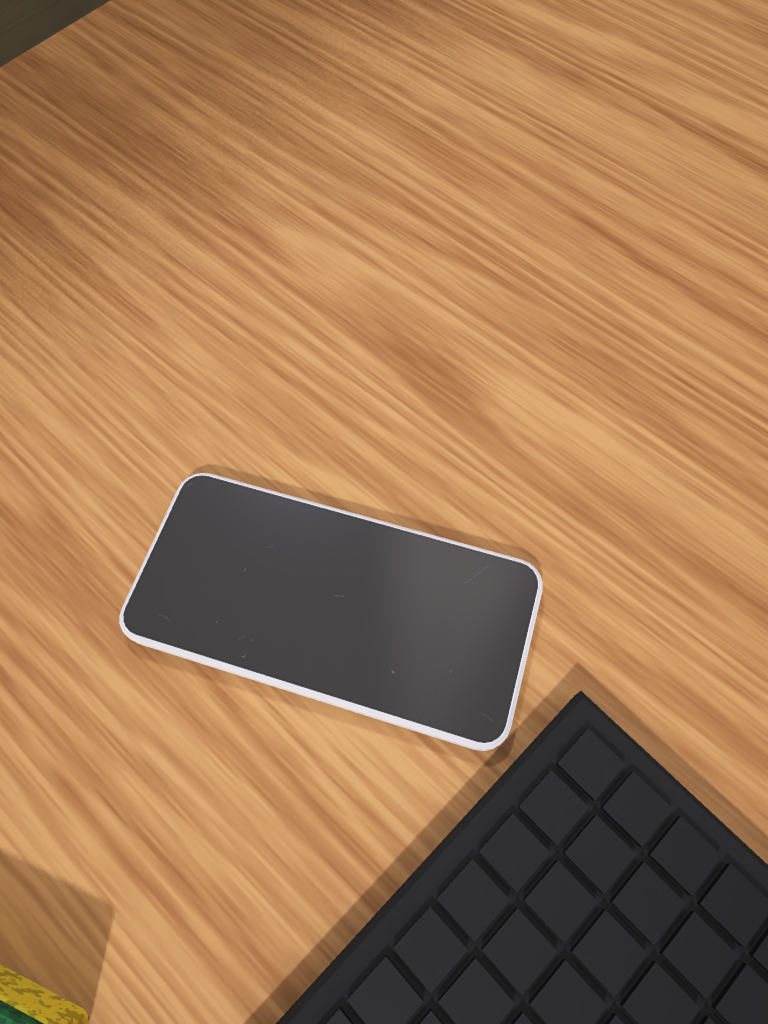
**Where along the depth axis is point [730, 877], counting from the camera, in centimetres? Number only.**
22.3

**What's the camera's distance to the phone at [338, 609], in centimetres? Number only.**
27.0

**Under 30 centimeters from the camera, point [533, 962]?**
yep

